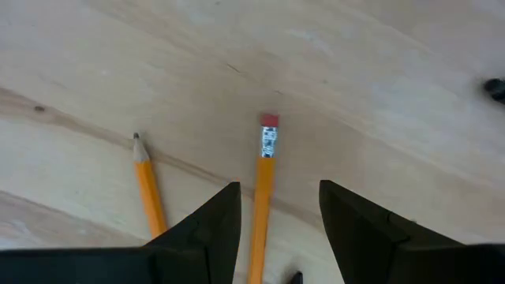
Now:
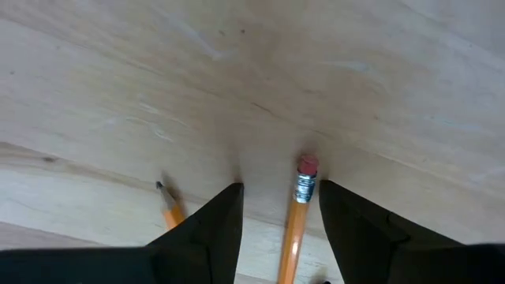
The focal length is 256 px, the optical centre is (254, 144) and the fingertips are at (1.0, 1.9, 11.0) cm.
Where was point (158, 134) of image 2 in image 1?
[142, 87]
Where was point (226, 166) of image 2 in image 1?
[197, 122]
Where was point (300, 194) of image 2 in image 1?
[264, 149]
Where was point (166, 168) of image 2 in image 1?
[144, 120]
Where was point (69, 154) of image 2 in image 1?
[61, 104]
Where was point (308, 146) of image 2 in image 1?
[269, 103]
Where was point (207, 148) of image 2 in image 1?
[183, 104]
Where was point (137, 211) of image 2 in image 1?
[110, 168]
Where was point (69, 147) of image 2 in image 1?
[61, 97]
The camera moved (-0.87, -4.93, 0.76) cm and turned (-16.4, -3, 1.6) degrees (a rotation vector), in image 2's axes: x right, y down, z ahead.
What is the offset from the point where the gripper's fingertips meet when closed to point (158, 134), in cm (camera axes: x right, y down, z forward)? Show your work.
Same point in image 1: (142, 87)
Lens distortion: small
With the camera's turn undone = (142, 87) rotated by (16.4, 3, -1.6) degrees = (144, 8)
Disparity in y = 8 − 134 = -126 px
Pixels from centre = 8 − 144 = -136 px
Depth = (focal length × move down − pixels from centre × move ahead) ÷ disparity = (256 × (-4.93) − (-136) × 0.76) ÷ (-126) = (-1262.08 − (-103.36)) ÷ (-126) = -1158.72 ÷ (-126) = 9.2 cm
Right of the camera = (x − centre x) × depth ÷ focal length = (158 − 254) × 9.2 ÷ 256 = -3.4 cm
Down from the camera = (y − centre y) × depth ÷ focal length = (134 − 144) × 9.2 ÷ 256 = -0.4 cm
From the fingertips = (right, down, depth) − fingertips = (-3.4, -0.4, 9.2) − (1.0, 1.9, 11.0) = (-4.4, -2.3, -1.8) cm
If I closed now, would that point be between the fingertips? no
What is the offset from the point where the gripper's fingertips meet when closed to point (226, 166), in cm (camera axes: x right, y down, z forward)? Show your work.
Same point in image 1: (197, 122)
Lens distortion: small
With the camera's turn undone = (197, 122) rotated by (16.4, 3, -1.6) degrees = (206, 46)
Disparity in y = 46 − 166 = -120 px
Pixels from centre = 46 − 144 = -98 px
Depth = (focal length × move down − pixels from centre × move ahead) ÷ disparity = (256 × (-4.93) − (-98) × 0.76) ÷ (-120) = (-1262.08 − (-74.48)) ÷ (-120) = -1187.6 ÷ (-120) = 9.9 cm
Right of the camera = (x − centre x) × depth ÷ focal length = (226 − 254) × 9.9 ÷ 256 = -1.1 cm
Down from the camera = (y − centre y) × depth ÷ focal length = (166 − 144) × 9.9 ÷ 256 = 0.9 cm
From the fingertips = (right, down, depth) − fingertips = (-1.1, 0.9, 9.9) − (1.0, 1.9, 11.0) = (-2.1, -1.0, -1.1) cm
If I closed now, would that point be between the fingertips? maybe
